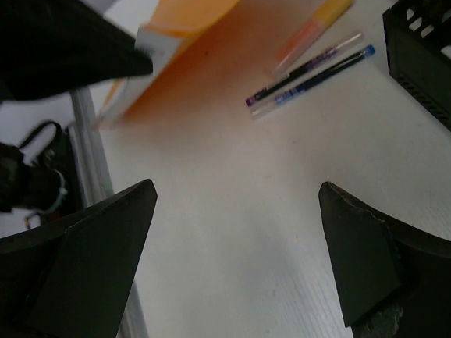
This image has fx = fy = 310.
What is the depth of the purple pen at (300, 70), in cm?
32.8
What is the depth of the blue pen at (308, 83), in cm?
32.1
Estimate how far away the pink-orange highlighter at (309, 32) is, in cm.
34.3
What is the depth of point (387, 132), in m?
0.279
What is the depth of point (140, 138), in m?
0.424
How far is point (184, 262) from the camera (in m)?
0.337
